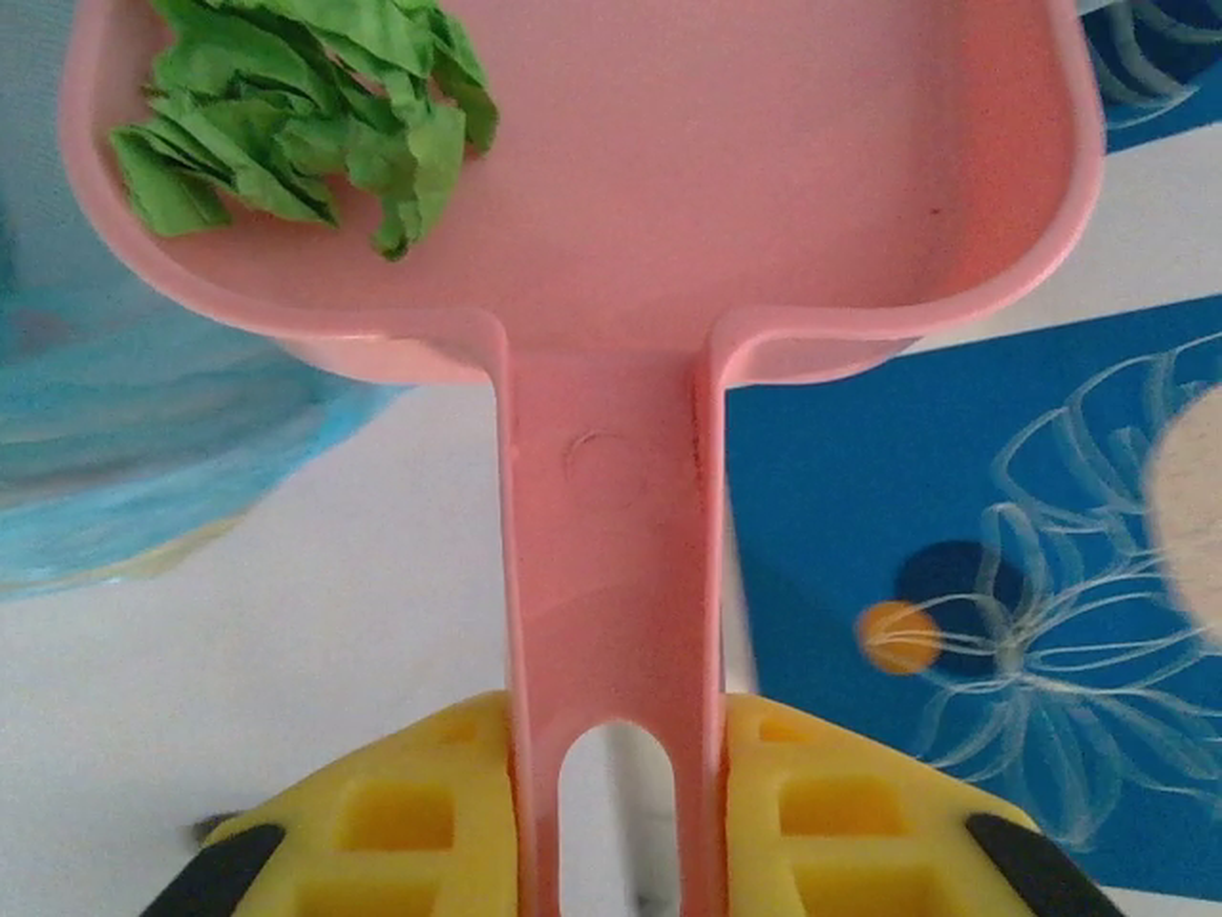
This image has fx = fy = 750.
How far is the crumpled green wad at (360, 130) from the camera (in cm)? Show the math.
Real span ≈ 5.4 cm
Edges: (113, 130), (495, 130)
Apparent span = 495 - 113 = 382 px
Depth = focal length · real span / apparent span = 750 · 5.4 / 382 = 10.6 cm
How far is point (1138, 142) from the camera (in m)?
0.507
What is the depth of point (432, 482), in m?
0.552
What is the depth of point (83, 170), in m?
0.084
